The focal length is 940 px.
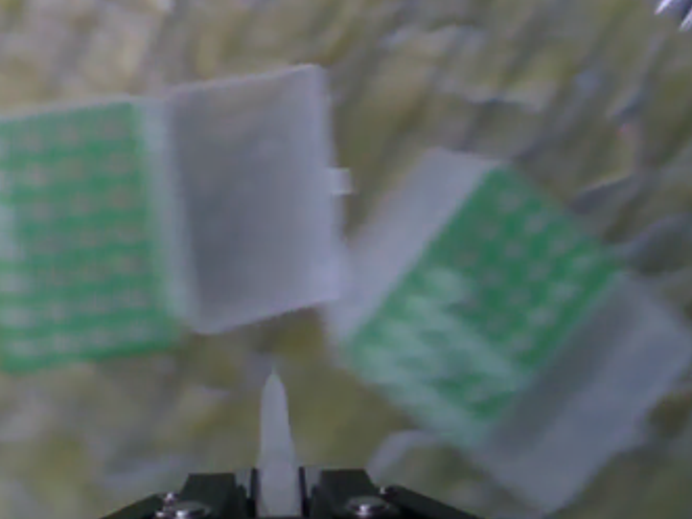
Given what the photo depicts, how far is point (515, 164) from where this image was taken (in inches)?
24.05

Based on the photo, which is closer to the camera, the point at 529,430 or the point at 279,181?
the point at 279,181

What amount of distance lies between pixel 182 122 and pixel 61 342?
0.17m

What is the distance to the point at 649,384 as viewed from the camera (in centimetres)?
57.6

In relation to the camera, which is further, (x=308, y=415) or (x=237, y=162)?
(x=308, y=415)

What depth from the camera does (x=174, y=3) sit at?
55.1 cm

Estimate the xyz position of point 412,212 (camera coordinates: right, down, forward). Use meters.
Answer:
(0.038, -0.027, 0.532)

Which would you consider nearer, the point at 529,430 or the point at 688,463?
the point at 529,430

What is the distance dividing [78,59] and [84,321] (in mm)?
181

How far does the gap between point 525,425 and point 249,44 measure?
297 millimetres

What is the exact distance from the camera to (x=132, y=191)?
43.7 cm

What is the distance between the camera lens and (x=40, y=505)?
1.984 ft

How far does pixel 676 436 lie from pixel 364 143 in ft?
1.00

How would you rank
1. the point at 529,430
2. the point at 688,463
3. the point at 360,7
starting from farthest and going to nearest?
the point at 688,463
the point at 529,430
the point at 360,7

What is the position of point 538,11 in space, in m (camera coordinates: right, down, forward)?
(0.120, -0.154, 0.591)

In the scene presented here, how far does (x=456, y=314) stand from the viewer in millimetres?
474

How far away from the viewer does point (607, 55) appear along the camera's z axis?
606 millimetres

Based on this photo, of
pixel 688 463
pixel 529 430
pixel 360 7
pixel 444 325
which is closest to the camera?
pixel 444 325

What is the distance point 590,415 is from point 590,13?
0.25 m

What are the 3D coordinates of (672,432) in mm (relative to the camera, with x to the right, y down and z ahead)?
(225, 119, 675)

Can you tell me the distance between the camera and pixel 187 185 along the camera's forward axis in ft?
1.88

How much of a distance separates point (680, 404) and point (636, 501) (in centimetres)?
7.5

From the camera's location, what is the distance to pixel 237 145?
0.57 m
